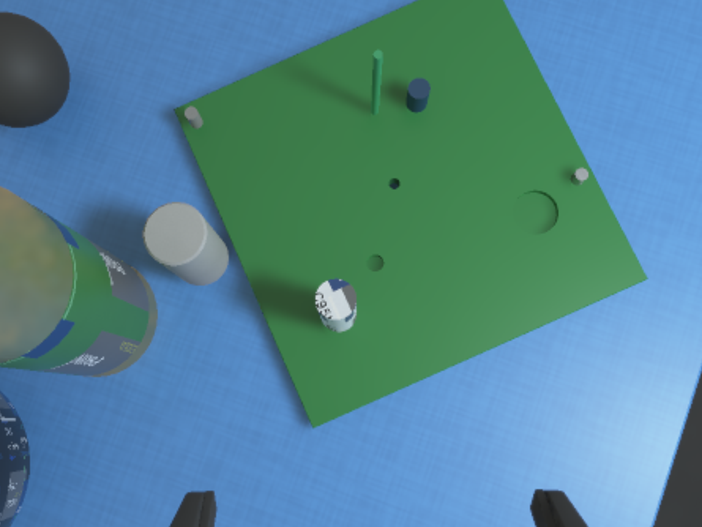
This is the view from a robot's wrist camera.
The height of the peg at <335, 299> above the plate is 1.9 inches.
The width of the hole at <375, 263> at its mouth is 0.4 inches.
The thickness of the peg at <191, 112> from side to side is 0.3 inches.
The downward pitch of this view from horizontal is 78°.
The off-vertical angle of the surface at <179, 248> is 90°.
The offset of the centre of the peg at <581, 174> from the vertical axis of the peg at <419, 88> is 3.7 inches.
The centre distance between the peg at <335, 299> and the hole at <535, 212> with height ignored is 4.6 inches.
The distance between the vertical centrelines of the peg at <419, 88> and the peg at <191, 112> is 4.7 inches.
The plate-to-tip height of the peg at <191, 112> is 0.5 inches.
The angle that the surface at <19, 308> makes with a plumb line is 28°.
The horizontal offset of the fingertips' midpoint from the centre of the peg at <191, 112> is 7.6 inches.
